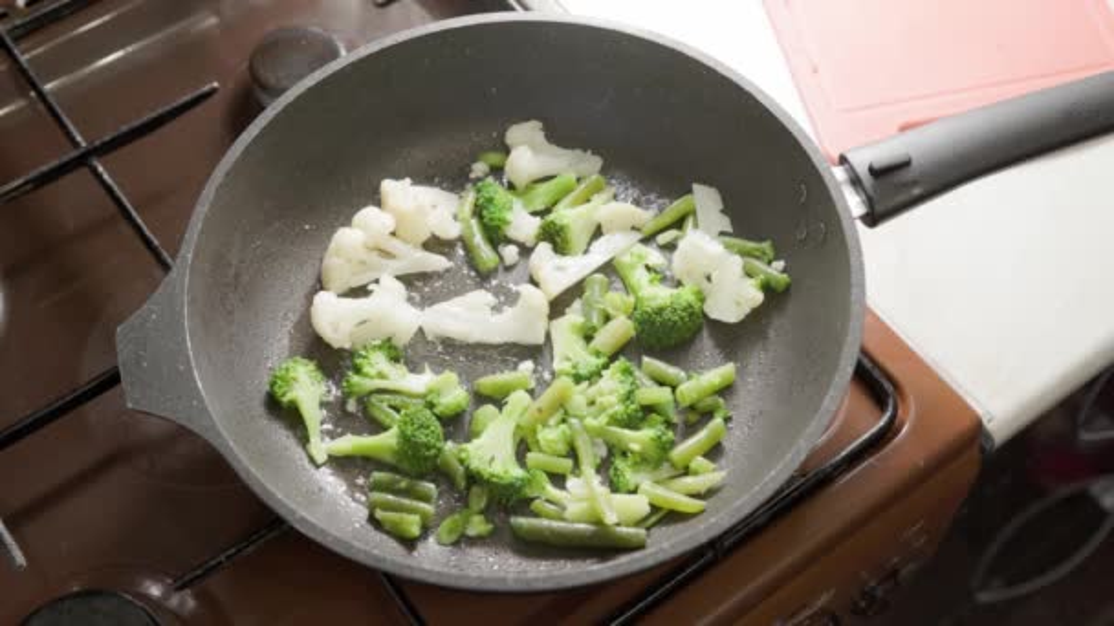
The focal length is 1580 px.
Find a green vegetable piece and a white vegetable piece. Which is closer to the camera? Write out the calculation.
Green vegetable piece: pixel (578, 533), depth: about 63.7 cm
White vegetable piece: pixel (372, 253), depth: about 72.1 cm
Comparison: 63.7 < 72.1
Answer: green vegetable piece
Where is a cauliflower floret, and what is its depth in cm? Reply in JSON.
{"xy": [490, 323], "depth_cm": 70.3}
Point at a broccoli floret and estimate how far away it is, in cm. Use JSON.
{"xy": [400, 443], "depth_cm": 66.2}
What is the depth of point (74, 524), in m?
0.64
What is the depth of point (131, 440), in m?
0.66
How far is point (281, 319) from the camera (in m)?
0.71
